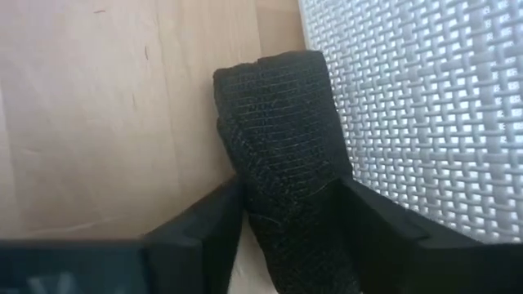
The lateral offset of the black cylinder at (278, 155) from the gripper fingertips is 5 mm left.
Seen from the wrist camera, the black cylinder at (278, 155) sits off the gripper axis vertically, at 20 mm up.
